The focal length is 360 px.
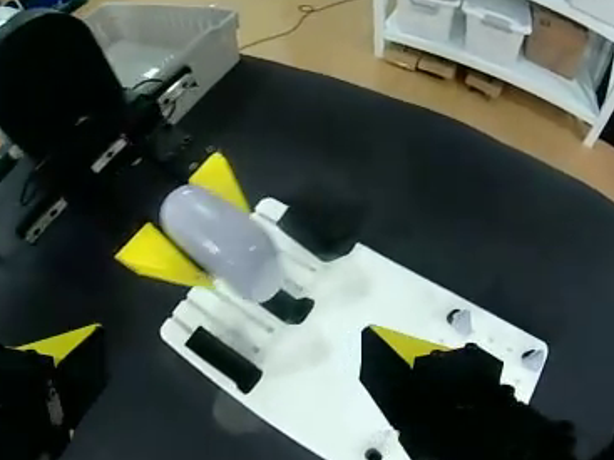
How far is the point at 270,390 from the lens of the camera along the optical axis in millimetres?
245

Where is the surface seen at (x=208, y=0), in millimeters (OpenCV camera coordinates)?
(-649, -1645, 2077)

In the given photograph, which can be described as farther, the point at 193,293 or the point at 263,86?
the point at 263,86

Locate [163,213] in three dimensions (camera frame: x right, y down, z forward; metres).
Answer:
(-0.055, -0.006, 0.128)

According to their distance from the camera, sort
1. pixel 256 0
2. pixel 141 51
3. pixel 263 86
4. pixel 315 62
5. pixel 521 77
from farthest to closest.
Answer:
pixel 256 0 > pixel 315 62 > pixel 521 77 > pixel 141 51 > pixel 263 86

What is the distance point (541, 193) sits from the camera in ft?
1.017

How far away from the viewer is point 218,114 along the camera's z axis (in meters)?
0.393

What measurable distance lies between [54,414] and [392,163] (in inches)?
13.19

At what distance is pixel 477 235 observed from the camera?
0.298m

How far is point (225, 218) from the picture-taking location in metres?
0.123

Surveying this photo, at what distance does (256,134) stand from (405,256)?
0.666ft

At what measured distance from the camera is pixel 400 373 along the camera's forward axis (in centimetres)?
8.6

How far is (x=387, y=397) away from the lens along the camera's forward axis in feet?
0.299

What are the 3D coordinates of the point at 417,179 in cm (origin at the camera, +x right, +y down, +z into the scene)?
(10.8, -4.7, 33.0)

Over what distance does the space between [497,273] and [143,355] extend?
31.3cm

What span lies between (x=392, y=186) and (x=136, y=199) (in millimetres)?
238

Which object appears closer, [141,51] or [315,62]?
[141,51]

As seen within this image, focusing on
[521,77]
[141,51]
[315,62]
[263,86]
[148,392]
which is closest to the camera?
[148,392]

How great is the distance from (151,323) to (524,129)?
1.578 metres

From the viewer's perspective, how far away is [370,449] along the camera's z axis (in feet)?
0.716

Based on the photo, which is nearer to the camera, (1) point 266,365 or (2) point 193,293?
(1) point 266,365

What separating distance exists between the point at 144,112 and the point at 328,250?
6.54 inches

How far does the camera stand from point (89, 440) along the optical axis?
8.88 inches
